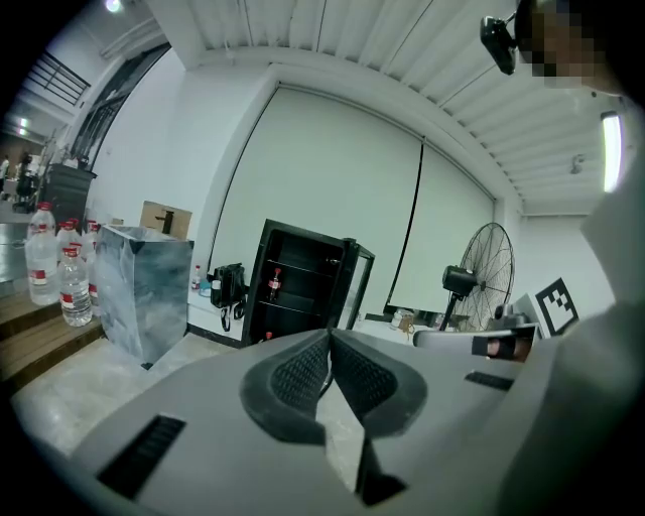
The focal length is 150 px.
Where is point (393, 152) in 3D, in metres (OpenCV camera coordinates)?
(0.716, -1.091, 1.335)

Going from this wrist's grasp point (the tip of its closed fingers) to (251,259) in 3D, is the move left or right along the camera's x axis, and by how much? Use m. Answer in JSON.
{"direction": "left", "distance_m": 0.640}

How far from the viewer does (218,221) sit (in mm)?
1166

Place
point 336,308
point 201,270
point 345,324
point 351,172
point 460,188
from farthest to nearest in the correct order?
point 460,188
point 351,172
point 201,270
point 345,324
point 336,308

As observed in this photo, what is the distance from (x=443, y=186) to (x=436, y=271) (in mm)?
1030

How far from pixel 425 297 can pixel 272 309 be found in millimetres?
1669

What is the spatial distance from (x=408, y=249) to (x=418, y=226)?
0.280 m

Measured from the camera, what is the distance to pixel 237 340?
106.5cm

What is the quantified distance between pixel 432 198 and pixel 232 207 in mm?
2059

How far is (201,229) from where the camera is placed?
3.195ft

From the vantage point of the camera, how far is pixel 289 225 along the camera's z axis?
0.611 m

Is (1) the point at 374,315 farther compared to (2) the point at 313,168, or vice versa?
(1) the point at 374,315

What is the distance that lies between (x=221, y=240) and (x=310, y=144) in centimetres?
118.3

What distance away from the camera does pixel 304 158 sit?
1.215m

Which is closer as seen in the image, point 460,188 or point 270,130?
point 270,130

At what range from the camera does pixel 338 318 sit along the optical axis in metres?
0.620

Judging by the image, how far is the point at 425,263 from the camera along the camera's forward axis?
150.5 cm

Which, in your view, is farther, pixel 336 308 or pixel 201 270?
pixel 201 270

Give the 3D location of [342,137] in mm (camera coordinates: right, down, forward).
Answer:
(164, -1149, 1244)

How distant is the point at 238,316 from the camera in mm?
1022

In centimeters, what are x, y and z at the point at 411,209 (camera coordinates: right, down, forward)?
(89.7, -49.2, 141.7)

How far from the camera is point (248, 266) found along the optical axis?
1.230m

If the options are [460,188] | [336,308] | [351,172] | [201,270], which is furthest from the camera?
[460,188]

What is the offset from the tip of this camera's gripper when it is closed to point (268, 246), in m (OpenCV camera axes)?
(-0.247, -0.096, 0.509)

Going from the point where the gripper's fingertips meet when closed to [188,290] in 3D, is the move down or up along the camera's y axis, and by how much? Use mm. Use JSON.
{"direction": "down", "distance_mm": 223}

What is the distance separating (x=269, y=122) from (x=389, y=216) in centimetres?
148.8

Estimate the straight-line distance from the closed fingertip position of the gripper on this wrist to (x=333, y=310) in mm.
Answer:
539
